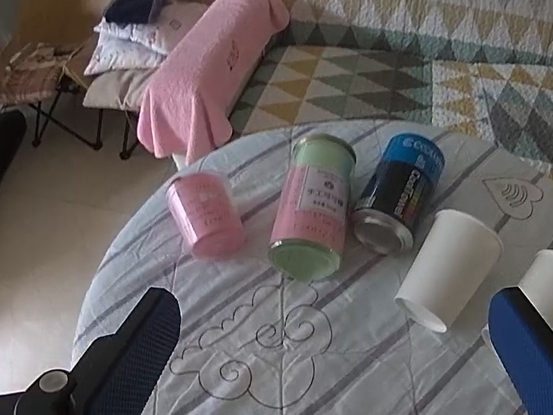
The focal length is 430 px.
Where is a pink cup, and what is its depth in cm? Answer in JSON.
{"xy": [204, 216], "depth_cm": 38.2}
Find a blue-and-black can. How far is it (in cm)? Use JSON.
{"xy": [400, 194], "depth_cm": 38.8}
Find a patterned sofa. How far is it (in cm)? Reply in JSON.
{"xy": [480, 31], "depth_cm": 124.4}
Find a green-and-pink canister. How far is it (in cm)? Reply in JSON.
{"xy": [314, 214], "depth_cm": 37.0}
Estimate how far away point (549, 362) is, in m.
0.078
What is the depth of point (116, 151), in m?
1.591
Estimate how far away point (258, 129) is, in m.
1.052
